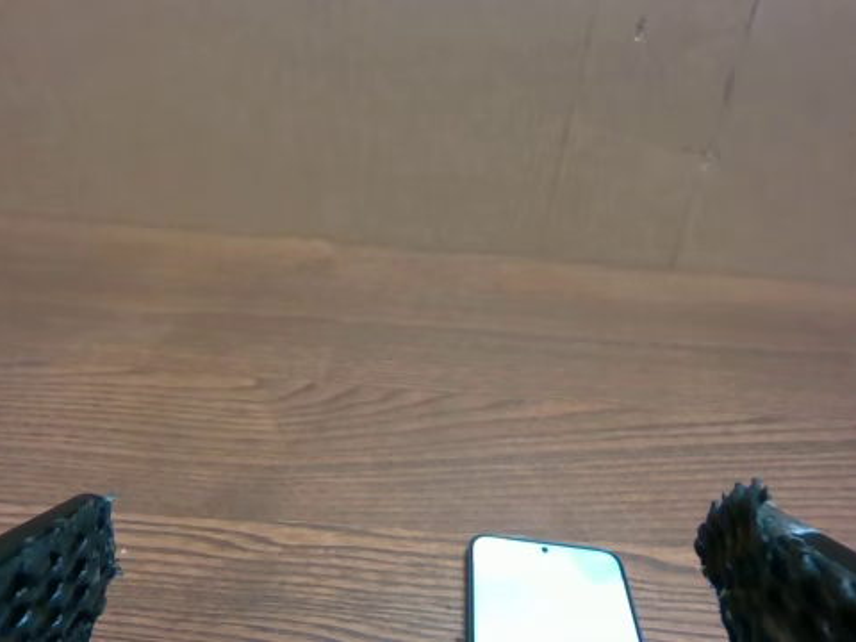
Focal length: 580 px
Horizontally, the phone seen at (x=548, y=589) is offset from the gripper to the right.
To be level with the phone seen at (x=548, y=589), the gripper must still advance 11.7 cm.
